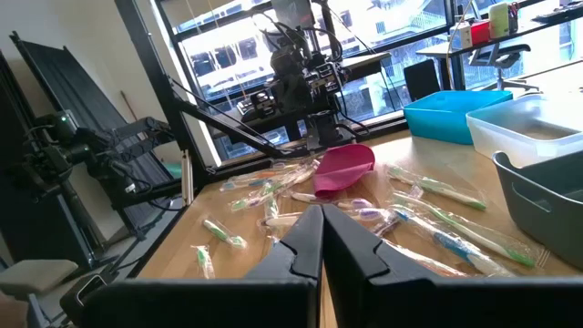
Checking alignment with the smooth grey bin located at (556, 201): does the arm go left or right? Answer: Right.
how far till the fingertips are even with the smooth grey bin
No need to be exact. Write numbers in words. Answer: Five inches.
